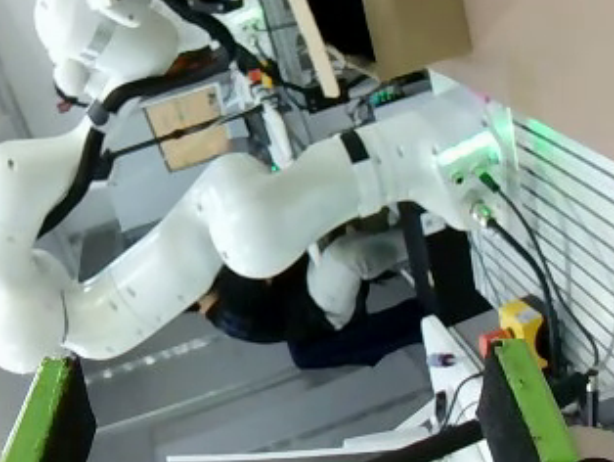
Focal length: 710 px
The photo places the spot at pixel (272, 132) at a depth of 270.7 cm.
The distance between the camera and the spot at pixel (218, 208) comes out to 84.9 cm.
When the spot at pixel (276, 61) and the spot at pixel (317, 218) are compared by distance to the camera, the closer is the spot at pixel (317, 218).
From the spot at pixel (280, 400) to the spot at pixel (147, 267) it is 338.0 cm.
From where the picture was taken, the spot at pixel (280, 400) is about 411.7 cm away.
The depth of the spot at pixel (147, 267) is 87.4 cm.
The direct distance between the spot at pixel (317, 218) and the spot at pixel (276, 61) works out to 160.6 cm.
